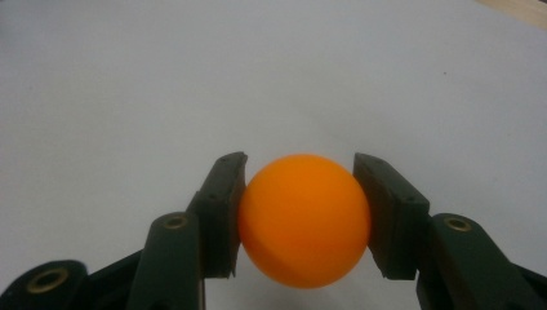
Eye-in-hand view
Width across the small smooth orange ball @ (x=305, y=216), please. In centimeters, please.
Something like 3.6cm.
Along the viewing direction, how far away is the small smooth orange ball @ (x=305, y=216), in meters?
It's roughly 0.071m from the lens.
